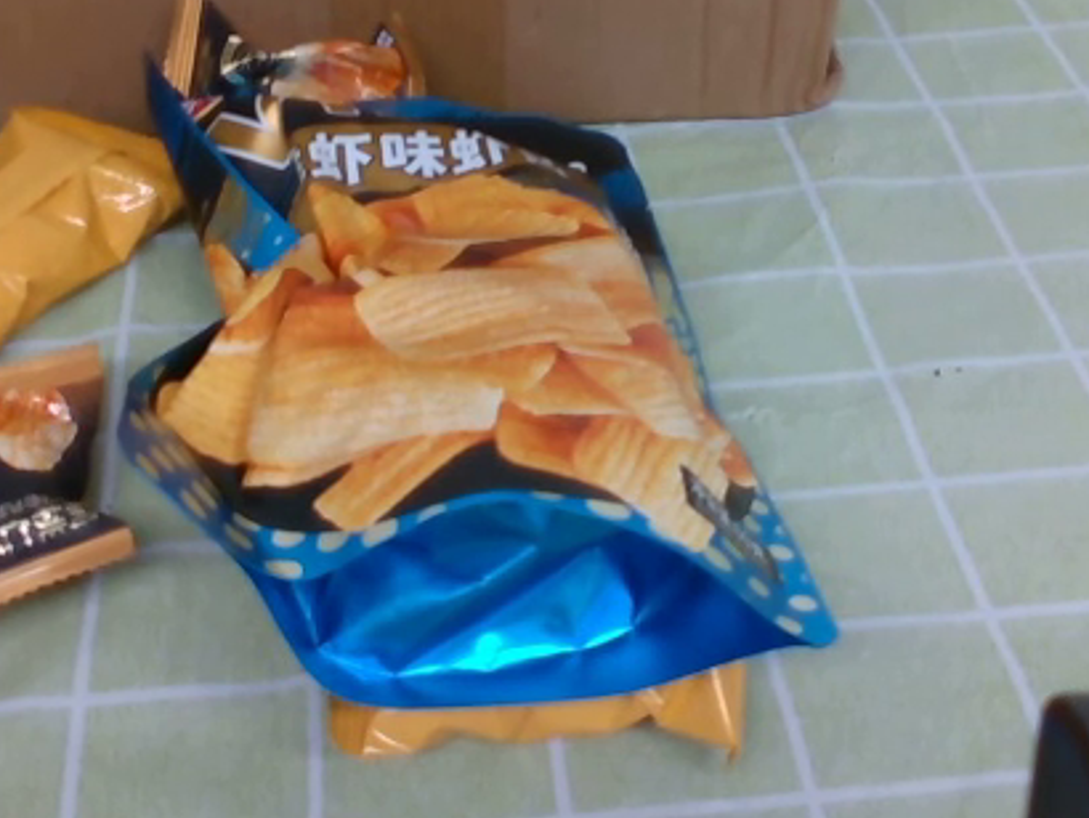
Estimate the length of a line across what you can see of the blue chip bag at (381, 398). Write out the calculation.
Physical size ≈ 12.1 cm
Endpoints: (136, 376), (723, 429)
Size in pixels = √((723 - 136)² + (429 - 376)²) = 589 px
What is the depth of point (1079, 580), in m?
0.361
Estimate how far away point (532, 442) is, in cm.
29.0
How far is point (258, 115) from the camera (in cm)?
41.1
